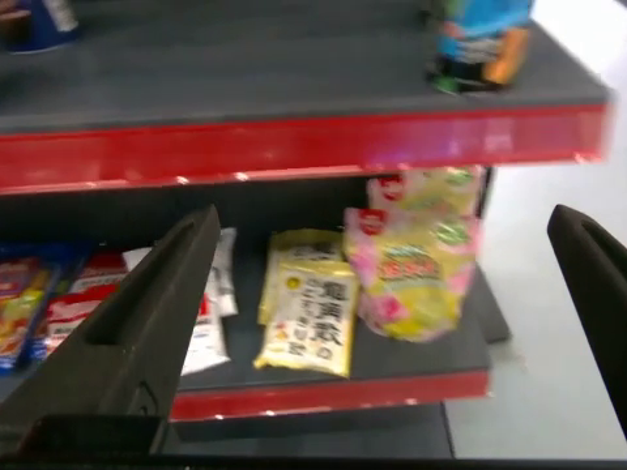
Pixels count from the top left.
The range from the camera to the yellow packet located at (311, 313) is 66.1 cm.
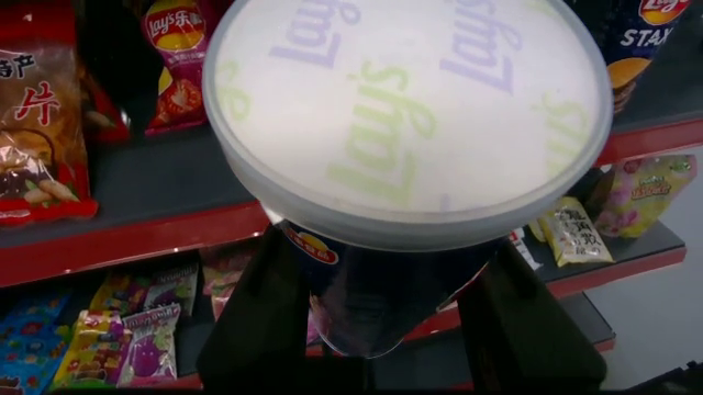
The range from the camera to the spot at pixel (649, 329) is 122.1 cm.
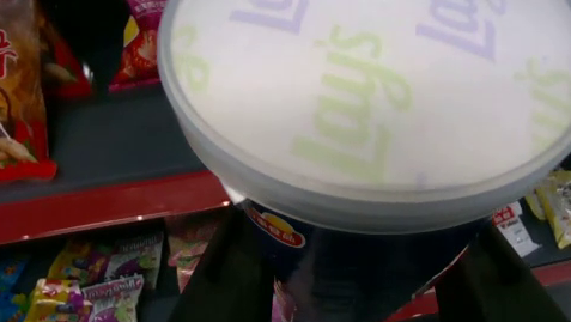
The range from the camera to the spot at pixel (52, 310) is 72.7 cm.
